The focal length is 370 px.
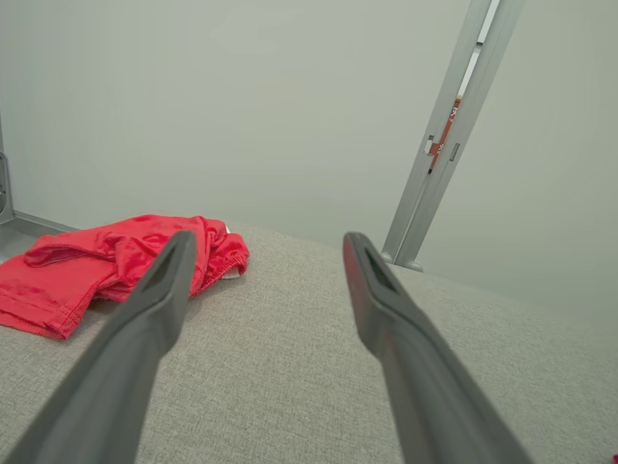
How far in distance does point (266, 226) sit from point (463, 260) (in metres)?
0.428

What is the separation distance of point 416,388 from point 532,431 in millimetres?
307

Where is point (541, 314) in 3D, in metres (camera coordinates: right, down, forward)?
(0.288, 0.103, 0.496)

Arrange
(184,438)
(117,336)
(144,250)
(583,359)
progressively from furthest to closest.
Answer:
(583,359)
(144,250)
(184,438)
(117,336)

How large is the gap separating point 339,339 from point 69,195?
2.832ft

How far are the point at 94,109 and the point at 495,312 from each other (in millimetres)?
865

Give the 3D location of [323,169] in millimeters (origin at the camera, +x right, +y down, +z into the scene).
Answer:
(30, -131, 780)

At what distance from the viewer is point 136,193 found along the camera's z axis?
852mm

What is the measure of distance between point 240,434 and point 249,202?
0.627 meters

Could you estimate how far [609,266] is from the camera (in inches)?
31.05

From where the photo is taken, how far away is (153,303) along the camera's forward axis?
0.248ft

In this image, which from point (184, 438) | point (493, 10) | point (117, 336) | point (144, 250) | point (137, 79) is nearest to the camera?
point (117, 336)

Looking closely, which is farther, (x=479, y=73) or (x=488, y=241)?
(x=488, y=241)

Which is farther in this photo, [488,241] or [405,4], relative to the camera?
[488,241]

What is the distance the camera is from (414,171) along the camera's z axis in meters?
0.762

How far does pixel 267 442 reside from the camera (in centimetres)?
24.1

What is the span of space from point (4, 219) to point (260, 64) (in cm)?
81.1

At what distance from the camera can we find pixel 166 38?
27.81 inches

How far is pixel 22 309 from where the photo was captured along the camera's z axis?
0.910 feet

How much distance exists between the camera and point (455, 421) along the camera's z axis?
62mm

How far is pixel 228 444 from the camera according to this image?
0.232 meters

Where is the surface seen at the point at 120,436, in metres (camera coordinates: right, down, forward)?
(-0.033, 0.036, 0.060)

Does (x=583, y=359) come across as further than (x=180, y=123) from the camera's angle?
No
